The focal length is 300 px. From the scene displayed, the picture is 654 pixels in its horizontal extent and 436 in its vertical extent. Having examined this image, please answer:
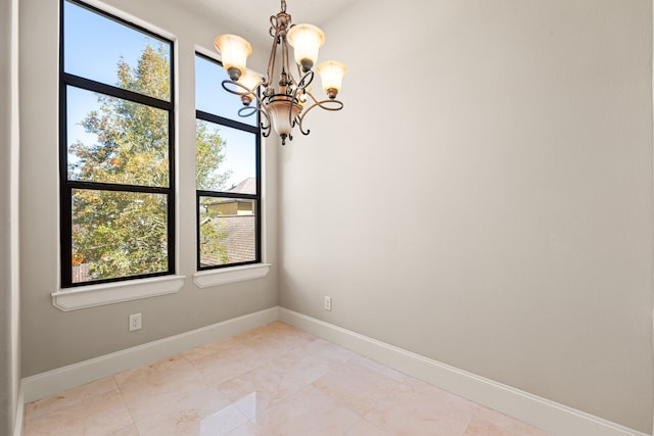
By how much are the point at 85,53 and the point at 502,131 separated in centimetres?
286

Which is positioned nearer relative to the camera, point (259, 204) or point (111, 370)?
point (111, 370)

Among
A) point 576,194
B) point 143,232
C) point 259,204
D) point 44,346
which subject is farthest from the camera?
point 259,204

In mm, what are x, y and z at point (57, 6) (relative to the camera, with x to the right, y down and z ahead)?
(-1741, -1368, 1913)

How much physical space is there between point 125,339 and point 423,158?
100 inches

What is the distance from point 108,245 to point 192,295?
0.75 meters

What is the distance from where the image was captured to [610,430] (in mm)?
1438

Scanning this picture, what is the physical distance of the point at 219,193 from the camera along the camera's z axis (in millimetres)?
2789

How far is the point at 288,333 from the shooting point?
113 inches

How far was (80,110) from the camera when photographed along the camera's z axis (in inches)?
81.9

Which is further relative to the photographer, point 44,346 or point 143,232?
point 143,232

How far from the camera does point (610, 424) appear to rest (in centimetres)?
144

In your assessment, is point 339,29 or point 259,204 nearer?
point 339,29

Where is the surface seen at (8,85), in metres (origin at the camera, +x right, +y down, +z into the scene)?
(-1.21, -0.50, 1.12)

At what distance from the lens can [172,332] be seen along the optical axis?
2.44 meters

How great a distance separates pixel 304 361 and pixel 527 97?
91.7 inches

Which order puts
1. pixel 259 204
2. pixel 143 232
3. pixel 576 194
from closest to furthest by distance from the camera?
pixel 576 194
pixel 143 232
pixel 259 204

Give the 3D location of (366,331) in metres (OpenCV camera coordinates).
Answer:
(0.32, 0.93, 2.43)

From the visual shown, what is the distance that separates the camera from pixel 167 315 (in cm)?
242

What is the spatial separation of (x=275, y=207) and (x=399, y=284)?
1594 millimetres

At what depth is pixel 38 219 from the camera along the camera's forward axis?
1.85m

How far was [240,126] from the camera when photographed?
2.97 m

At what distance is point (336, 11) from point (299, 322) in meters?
2.90
